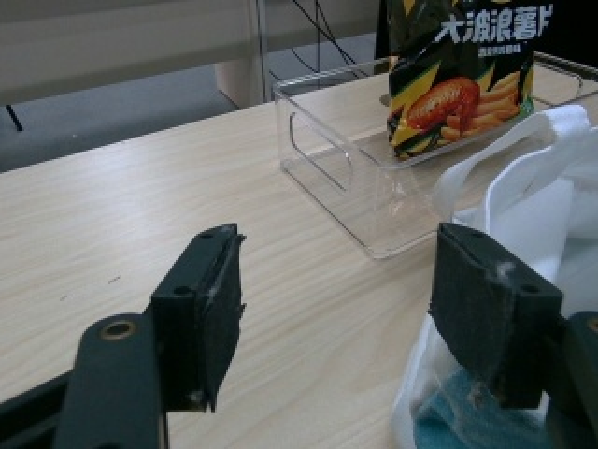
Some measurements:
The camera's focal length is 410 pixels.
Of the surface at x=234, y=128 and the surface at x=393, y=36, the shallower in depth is the surface at x=393, y=36.
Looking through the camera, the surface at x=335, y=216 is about three hundred twenty-one millimetres away.
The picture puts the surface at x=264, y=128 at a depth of four hundred forty-seven millimetres.
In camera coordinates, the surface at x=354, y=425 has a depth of two hundred three millimetres.
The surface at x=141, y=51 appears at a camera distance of one thousand four hundred nine millimetres.
